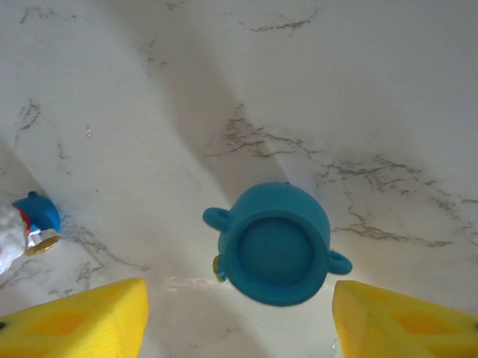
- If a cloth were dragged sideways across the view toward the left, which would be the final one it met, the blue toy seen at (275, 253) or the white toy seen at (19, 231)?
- The white toy
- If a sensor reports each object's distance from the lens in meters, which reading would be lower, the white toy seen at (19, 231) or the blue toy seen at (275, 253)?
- The blue toy
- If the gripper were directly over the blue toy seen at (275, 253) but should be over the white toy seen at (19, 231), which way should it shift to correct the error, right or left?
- Left
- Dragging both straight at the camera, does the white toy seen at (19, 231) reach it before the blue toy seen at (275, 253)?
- No
